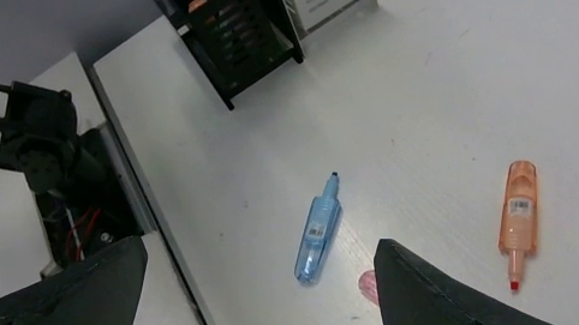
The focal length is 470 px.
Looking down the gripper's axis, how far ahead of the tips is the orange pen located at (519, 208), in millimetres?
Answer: 151 millimetres
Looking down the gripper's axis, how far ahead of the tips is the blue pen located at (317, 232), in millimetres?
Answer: 166 millimetres
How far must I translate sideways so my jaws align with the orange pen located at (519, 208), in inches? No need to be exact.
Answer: 8 inches right
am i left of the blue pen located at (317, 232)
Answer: yes
